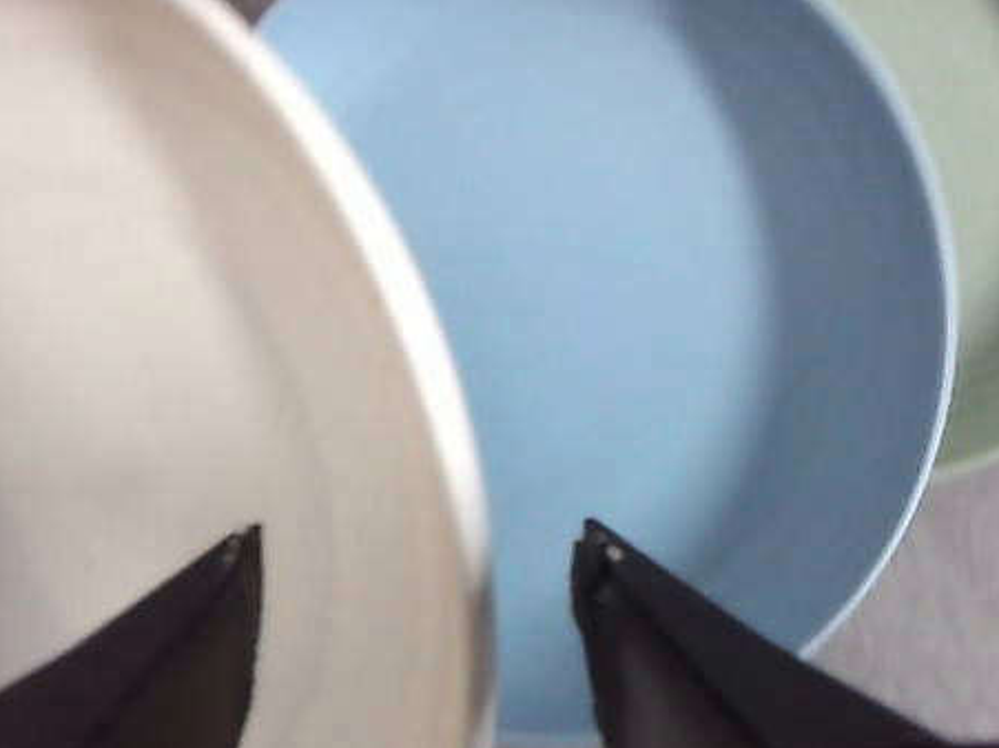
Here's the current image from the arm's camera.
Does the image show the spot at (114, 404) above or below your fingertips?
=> Above.
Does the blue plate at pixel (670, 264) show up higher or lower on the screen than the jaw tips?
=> Higher.
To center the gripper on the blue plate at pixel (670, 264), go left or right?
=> Right.
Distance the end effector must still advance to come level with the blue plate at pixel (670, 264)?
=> 124 millimetres.
